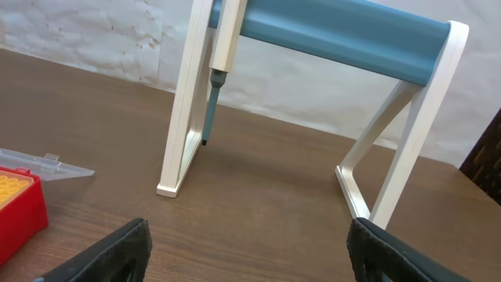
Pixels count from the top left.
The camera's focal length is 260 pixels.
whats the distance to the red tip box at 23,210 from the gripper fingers 9.4 inches away.
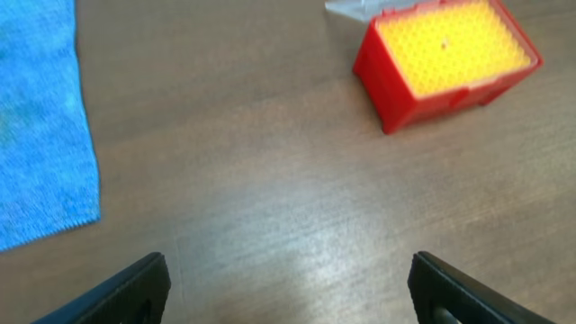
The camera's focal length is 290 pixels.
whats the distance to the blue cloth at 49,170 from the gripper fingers 9.4 inches away.
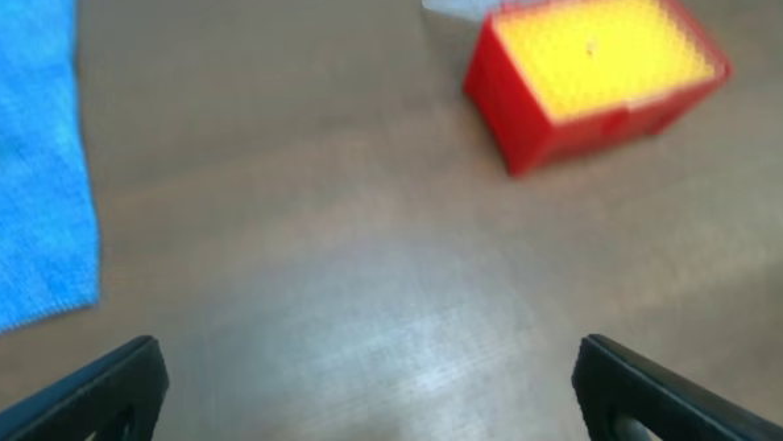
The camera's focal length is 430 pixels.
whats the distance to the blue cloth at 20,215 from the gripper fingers 9.7 inches away.
